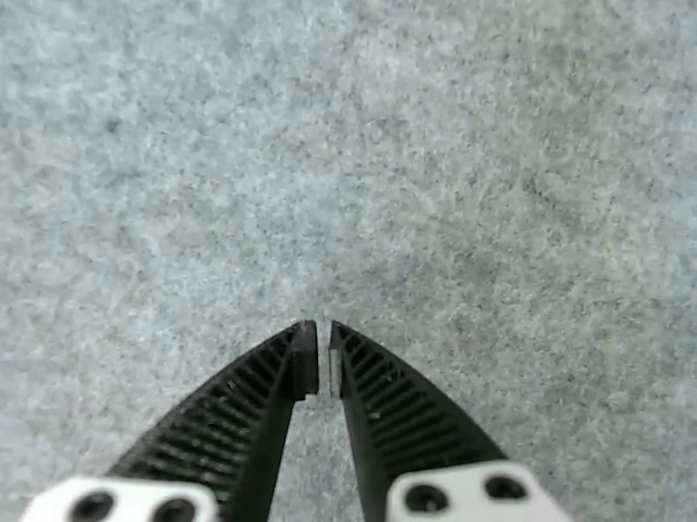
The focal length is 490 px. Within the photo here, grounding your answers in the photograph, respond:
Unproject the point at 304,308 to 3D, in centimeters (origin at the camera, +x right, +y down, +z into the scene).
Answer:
(-0.9, 1.5, 14.0)

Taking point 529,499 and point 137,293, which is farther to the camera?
point 137,293

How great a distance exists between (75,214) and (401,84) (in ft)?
0.314

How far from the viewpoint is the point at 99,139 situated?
0.437 feet

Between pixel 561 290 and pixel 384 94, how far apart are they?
7.7 centimetres

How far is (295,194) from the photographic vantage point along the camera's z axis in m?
0.138

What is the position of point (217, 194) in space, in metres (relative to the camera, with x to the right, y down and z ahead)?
(-0.032, -0.017, 0.136)

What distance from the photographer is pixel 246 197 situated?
137 mm

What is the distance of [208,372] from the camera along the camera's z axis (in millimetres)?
139

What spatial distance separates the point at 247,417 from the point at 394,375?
33 millimetres

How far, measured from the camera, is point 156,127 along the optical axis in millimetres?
134

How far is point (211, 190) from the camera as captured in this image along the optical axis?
0.136 m

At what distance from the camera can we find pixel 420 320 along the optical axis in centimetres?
14.3

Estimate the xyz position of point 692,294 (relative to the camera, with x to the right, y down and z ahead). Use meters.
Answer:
(0.108, 0.012, 0.149)

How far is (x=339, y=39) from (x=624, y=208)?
96 millimetres

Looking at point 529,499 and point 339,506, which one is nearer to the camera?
point 529,499

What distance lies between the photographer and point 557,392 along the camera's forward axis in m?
0.147

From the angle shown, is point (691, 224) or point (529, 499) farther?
point (691, 224)

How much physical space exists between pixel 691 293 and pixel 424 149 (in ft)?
0.302

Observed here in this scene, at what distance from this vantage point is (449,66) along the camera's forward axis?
14.0 centimetres

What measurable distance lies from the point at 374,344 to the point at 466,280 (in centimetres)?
4.1
